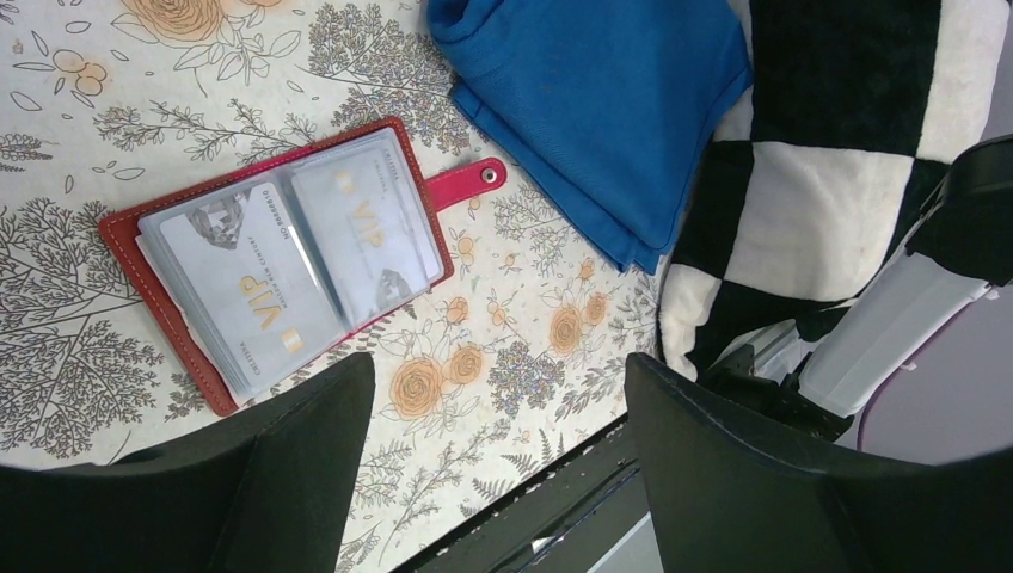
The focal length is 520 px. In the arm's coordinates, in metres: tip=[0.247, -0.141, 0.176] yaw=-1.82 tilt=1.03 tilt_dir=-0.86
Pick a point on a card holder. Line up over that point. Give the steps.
Card holder: at (282, 256)
Spot straight below the gripper: (297, 307)
Gap right in the picture ≈ -0.007 m
Gap up in the picture ≈ 0.026 m
Picture right, in the arm's axes = (cos(yaw), sin(yaw)) = (cos(-1.82), sin(-1.82)) = (-0.247, -0.969)
Picture up, in the arm's axes = (-sin(yaw), cos(yaw)) = (0.969, -0.247)
Move = gap right × picture right + gap up × picture up = -0.007 × (-0.247, -0.969) + 0.026 × (0.969, -0.247) = (0.027, 0.000) m
Goal = tip + move = (0.247, -0.141) + (0.027, 0.000) = (0.274, -0.141) m
Length of the move = √(0.027² + 0.000²) = 0.027 m
Lined up before moving (within 0.02 m)? 0.027 ≥ 0.02, so no
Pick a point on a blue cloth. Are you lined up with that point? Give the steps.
Blue cloth: at (597, 96)
Spot straight below the gripper: (297, 307)
Gap right in the picture ≈ 0.215 m
Gap up in the picture ≈ 0.140 m
Picture right, in the arm's axes = (cos(yaw), sin(yaw)) = (cos(-1.82), sin(-1.82)) = (-0.247, -0.969)
Picture up, in the arm's axes = (-sin(yaw), cos(yaw)) = (0.969, -0.247)
Move = gap right × picture right + gap up × picture up = 0.215 × (-0.247, -0.969) + 0.140 × (0.969, -0.247) = (0.083, -0.243) m
Goal = tip + move = (0.247, -0.141) + (0.083, -0.243) = (0.330, -0.384) m
Length of the move = √(0.083² + (-0.243)²) = 0.257 m
Lined up (within 0.02 m)? 0.257 ≥ 0.02, so no
